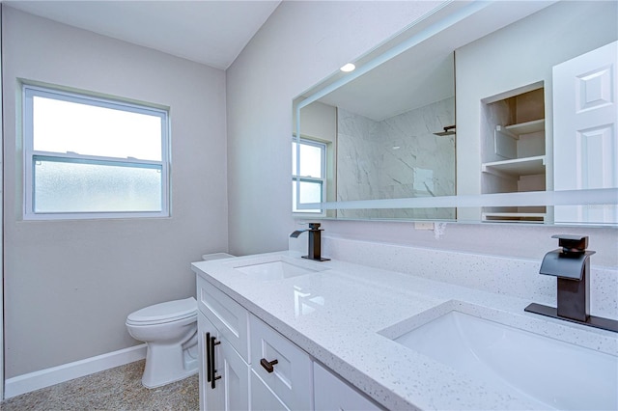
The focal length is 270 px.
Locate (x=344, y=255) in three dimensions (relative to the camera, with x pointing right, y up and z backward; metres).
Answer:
(0.17, -0.23, -1.27)

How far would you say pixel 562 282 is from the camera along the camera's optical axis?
58 cm

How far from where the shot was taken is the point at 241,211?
2.31 metres

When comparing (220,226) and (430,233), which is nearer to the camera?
(430,233)

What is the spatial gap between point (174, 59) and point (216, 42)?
445 mm

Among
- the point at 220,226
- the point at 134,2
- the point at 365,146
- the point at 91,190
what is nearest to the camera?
the point at 365,146

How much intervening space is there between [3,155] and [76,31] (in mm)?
1004

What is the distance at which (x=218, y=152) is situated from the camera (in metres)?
2.55

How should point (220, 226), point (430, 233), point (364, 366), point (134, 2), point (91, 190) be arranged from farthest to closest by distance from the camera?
point (220, 226) > point (91, 190) > point (134, 2) > point (430, 233) > point (364, 366)

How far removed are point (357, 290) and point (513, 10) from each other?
920 mm

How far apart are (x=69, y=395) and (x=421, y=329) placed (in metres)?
2.26

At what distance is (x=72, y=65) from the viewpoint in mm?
1930

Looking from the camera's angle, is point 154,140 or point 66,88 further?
point 154,140

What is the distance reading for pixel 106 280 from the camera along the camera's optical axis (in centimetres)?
202

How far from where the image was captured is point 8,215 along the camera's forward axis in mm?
1719

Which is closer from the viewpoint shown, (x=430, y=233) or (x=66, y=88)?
(x=430, y=233)

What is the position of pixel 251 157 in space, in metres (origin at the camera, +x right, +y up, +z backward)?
(-0.46, 0.38, -2.15)

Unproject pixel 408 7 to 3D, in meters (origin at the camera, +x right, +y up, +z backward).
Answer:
(0.37, 0.74, -1.00)

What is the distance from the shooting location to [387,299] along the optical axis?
0.74 meters

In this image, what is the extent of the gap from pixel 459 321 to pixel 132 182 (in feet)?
7.97

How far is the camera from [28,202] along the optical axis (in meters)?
1.83

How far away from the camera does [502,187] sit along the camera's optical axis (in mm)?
771

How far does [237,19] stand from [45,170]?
5.67 ft
